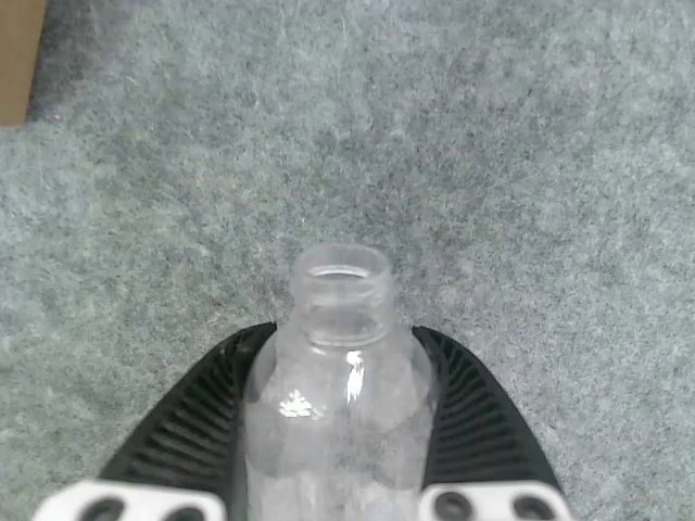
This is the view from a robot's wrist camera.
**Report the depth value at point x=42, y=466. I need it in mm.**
172 mm

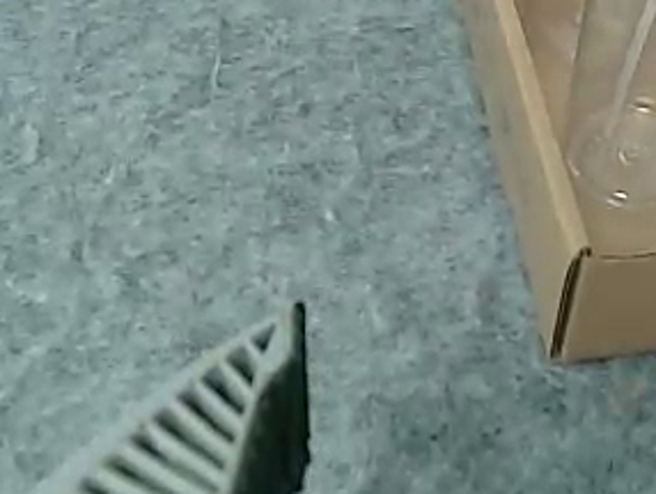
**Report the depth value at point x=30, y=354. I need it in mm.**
324 mm

